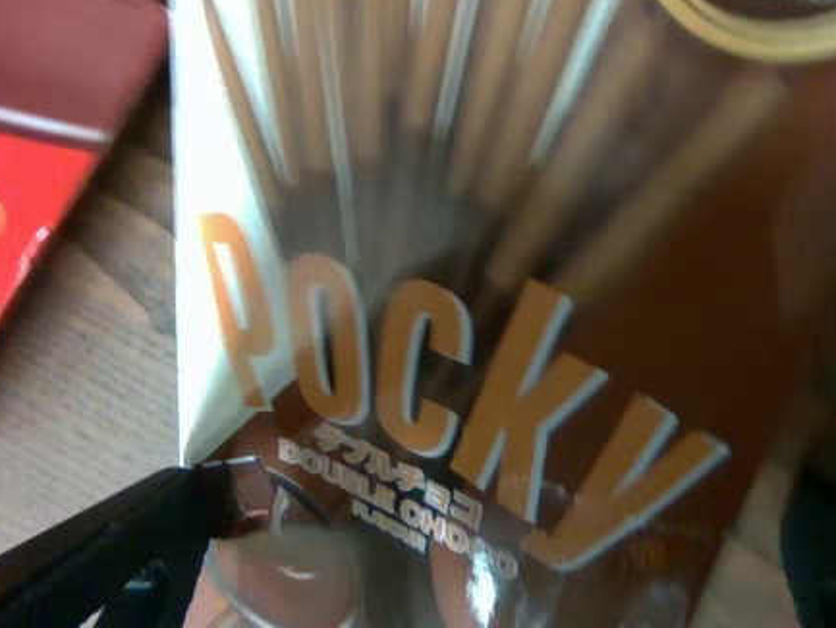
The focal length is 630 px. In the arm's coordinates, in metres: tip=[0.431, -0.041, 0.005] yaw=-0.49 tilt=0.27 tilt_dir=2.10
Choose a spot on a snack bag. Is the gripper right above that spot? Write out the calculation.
Snack bag: at (543, 138)
Where the gripper would land: (483, 503)
Error right in the picture ~ 0.010 m
Error up in the picture ~ 0.056 m
Picture right, in the arm's axes = (cos(yaw), sin(yaw)) = (cos(-0.49), sin(-0.49)) = (0.882, -0.471)
Picture up, in the arm's axes = (-sin(yaw), cos(yaw)) = (0.471, 0.882)
Move = error right * picture right + error up * picture up = 0.010 * (0.882, -0.471) + 0.056 * (0.471, 0.882) = (0.035, 0.045) m
Target = tip + move = (0.431, -0.041) + (0.035, 0.045) = (0.466, 0.004) m
Distance to move = sqrt(0.035**2 + 0.045**2) = 0.057 m
Lined up (within 0.02 m)? 0.057 >= 0.02, so no
